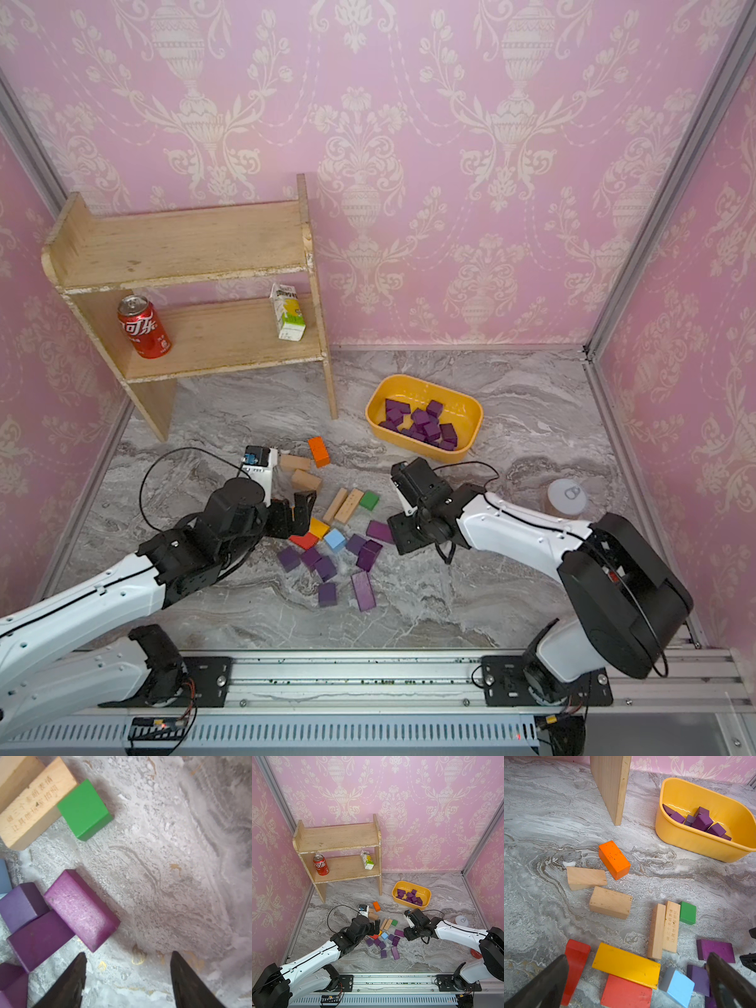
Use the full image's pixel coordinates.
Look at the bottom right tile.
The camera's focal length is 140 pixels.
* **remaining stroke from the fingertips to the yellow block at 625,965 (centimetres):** 5.9
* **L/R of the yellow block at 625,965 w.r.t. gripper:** left
